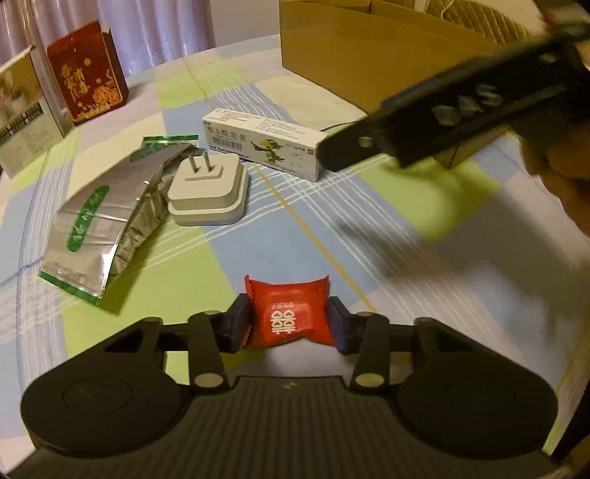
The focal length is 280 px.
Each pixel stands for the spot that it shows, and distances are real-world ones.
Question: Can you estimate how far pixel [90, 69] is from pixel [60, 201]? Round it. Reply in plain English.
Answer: Somewhere around 9 inches.

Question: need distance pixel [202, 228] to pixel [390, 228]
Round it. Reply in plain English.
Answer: approx 6 inches

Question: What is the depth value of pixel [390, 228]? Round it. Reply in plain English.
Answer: About 8 inches.

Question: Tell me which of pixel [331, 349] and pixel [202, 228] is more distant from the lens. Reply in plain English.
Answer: The more distant is pixel [202, 228].

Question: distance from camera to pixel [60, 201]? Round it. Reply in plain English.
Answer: I'd say 9 inches.

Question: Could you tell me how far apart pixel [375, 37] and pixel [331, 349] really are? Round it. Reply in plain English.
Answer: They're about 12 inches apart.

